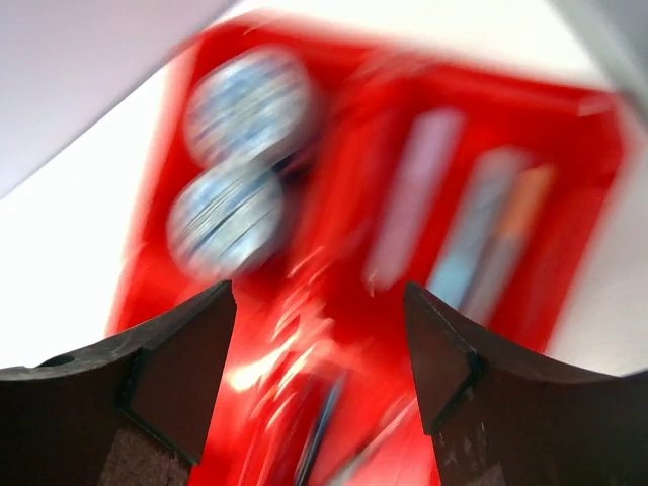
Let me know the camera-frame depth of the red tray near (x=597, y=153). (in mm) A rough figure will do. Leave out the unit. 179
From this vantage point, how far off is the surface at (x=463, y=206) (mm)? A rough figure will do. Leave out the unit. 250
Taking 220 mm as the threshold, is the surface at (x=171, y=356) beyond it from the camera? No
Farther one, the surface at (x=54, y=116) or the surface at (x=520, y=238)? surface at (x=54, y=116)
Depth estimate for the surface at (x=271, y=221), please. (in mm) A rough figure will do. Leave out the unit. 232
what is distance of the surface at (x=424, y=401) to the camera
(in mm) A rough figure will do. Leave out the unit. 114
